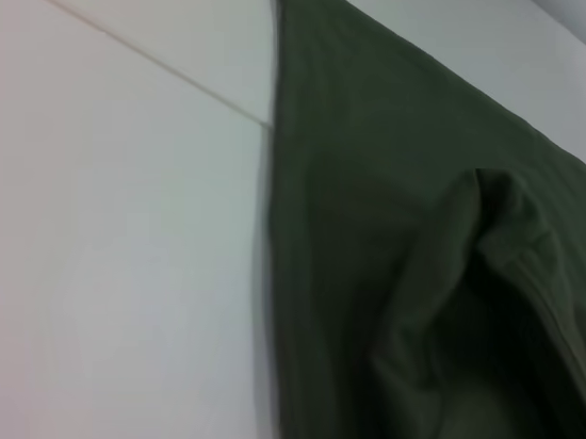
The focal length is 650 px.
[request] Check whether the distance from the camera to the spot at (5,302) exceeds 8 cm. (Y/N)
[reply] Y.
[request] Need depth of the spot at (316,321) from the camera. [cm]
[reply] 24.3 cm.
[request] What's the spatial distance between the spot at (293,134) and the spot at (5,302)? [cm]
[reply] 17.0 cm.
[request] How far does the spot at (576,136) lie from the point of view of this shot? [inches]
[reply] 23.7 in.
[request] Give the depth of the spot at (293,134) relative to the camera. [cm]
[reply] 31.6 cm.
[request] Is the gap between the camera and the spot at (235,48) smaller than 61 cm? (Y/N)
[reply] Y.
